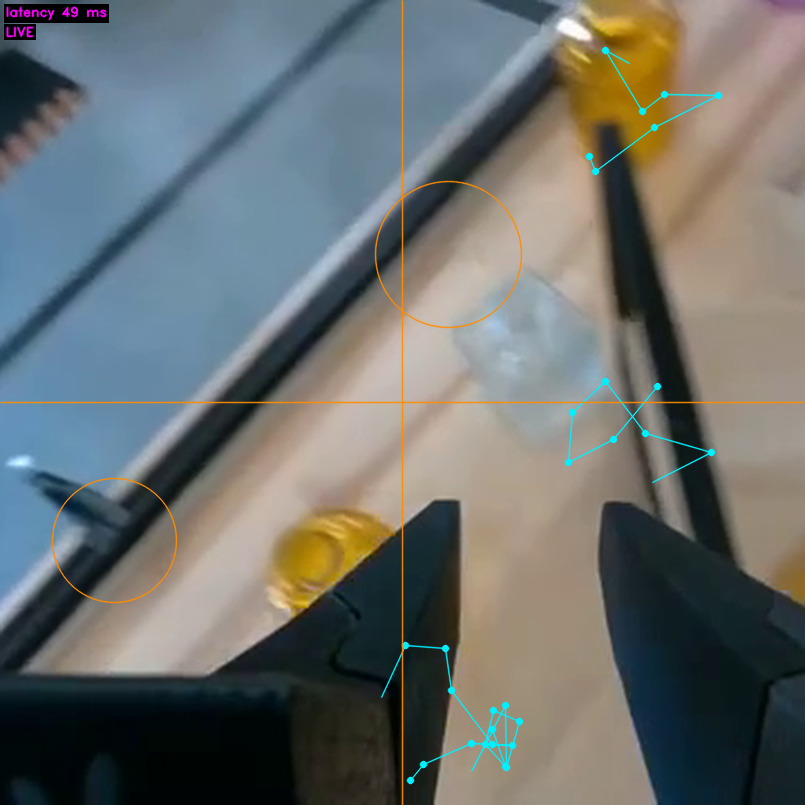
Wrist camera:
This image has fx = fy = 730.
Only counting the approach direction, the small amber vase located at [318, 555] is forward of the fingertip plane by 7 inches.
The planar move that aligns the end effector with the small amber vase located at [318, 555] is 3 inches to the left and 4 inches down.
